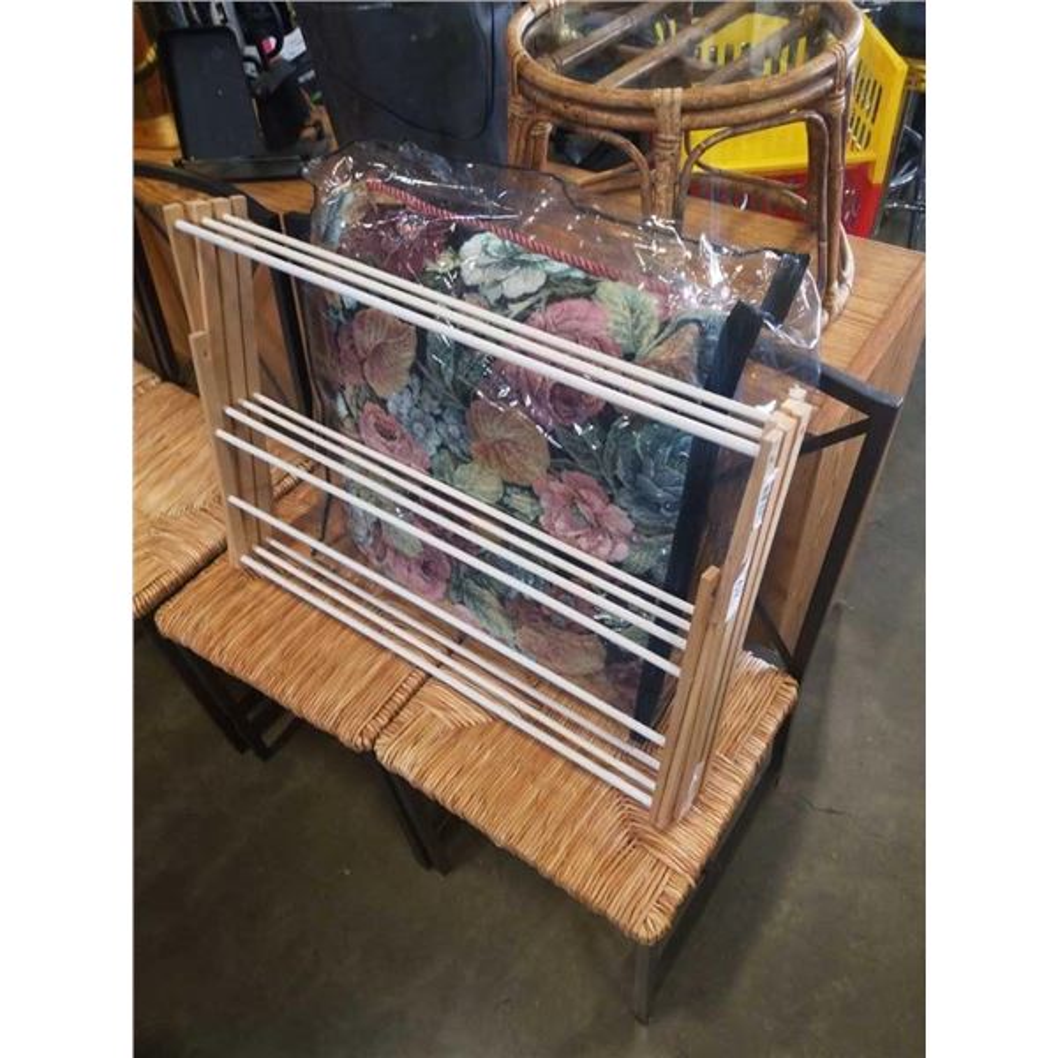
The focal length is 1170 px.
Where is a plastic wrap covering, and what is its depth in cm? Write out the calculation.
Location: (538, 415)
Endpoints: (379, 145), (686, 595)
Size in the image = sqrt((686 - 379)^2 + (595 - 145)^2) = 545 px
Physical size: about 61.5 cm
Distance = focal length * physical size / size in the image = 1170 * 61.5 / 545 = 132.0 cm
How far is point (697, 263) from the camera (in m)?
1.26
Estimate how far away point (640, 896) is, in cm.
140.2
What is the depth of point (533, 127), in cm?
146.9
